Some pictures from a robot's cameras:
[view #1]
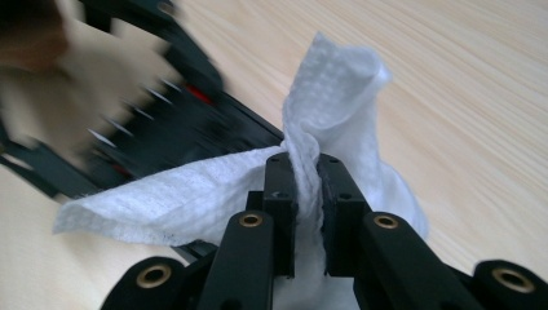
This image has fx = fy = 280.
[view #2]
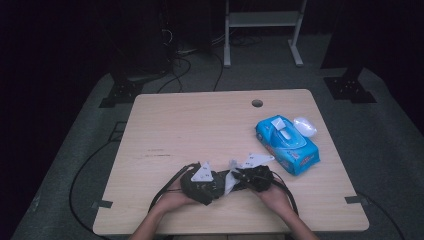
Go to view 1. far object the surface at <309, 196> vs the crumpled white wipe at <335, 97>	crumpled white wipe at <335, 97>
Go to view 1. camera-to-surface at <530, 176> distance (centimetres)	16.0
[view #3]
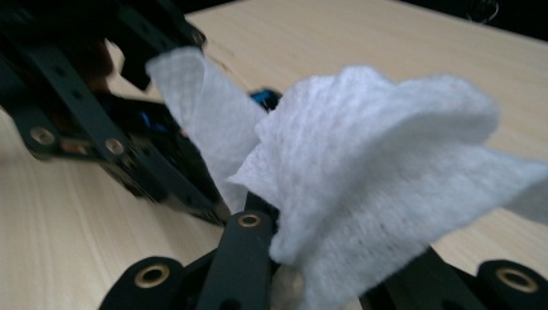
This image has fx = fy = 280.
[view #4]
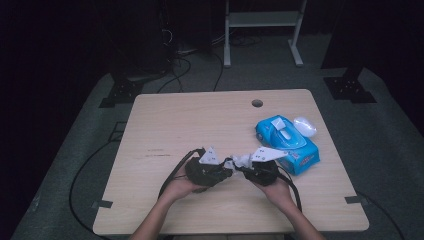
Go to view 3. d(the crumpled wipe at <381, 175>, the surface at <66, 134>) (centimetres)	10.8
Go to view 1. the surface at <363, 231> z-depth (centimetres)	6.5
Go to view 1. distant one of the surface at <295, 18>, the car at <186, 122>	surface at <295, 18>
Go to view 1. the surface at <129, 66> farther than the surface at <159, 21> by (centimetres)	7.6
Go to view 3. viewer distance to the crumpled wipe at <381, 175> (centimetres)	5.9
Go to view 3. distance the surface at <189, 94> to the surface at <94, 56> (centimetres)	7.7
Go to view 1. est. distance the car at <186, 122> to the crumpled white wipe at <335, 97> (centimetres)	6.7
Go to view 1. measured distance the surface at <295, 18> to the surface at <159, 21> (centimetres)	14.8
